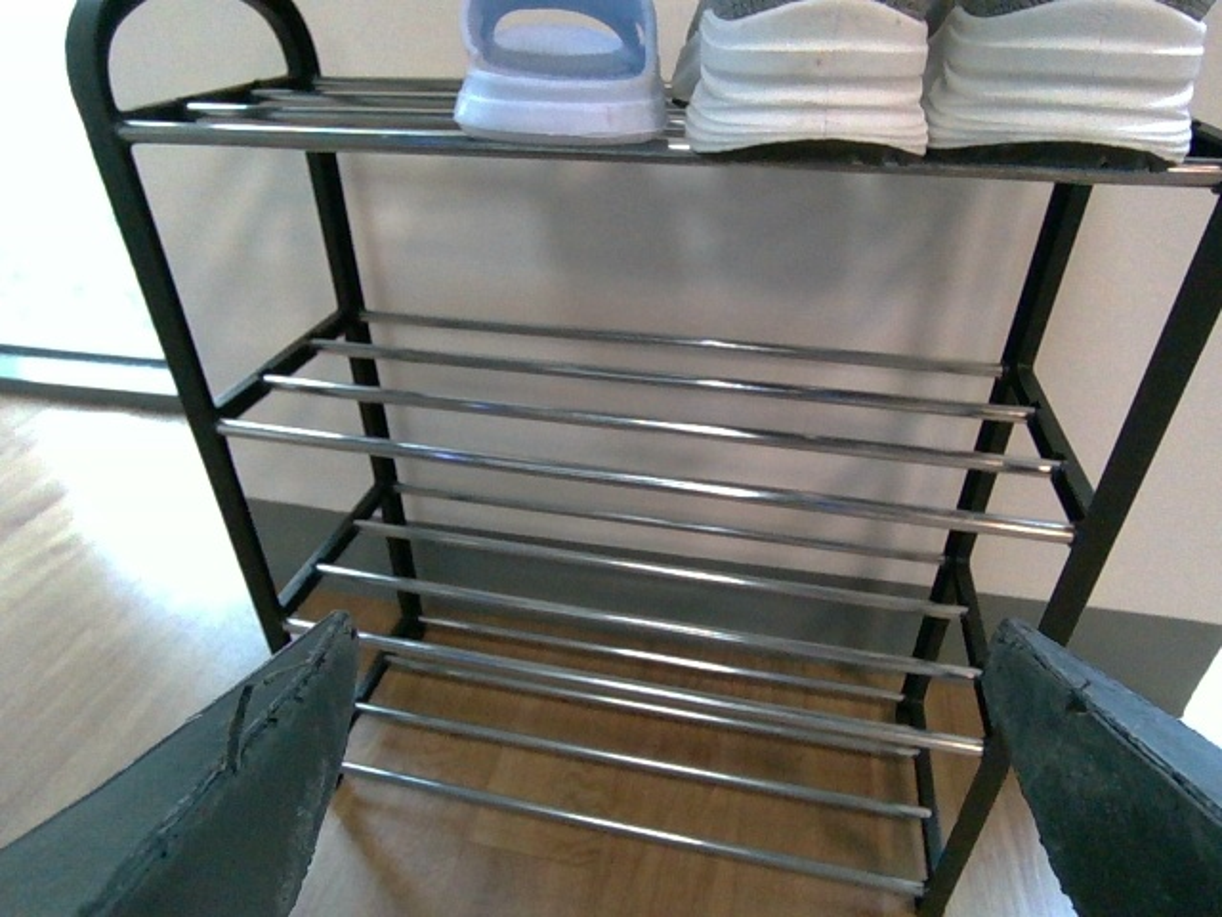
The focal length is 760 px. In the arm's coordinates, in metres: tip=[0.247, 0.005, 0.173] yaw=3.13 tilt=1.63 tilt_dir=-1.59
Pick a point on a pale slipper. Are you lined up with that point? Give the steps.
Pale slipper: pixel (558, 65)
Going straight down, the gripper lands: below the image
Error right in the image ≈ -0.029 m
Error up in the image ≈ 0.281 m
Image right, in the arm's axes = (cos(yaw), sin(yaw)) = (cos(3.13), sin(3.13)) = (-1.000, 0.012)
Image up, in the arm's axes = (-sin(yaw), cos(yaw)) = (-0.012, -1.000)
Move = error right × image right + error up × image up = -0.029 × (-1.000, 0.012) + 0.281 × (-0.012, -1.000) = (0.026, -0.281) m
Goal = tip + move = (0.247, 0.005) + (0.026, -0.281) = (0.273, -0.276) m
Distance to move = √(0.026² + (-0.281)²) = 0.282 m
Lined up (within 0.02 m)? 0.282 ≥ 0.02, so no
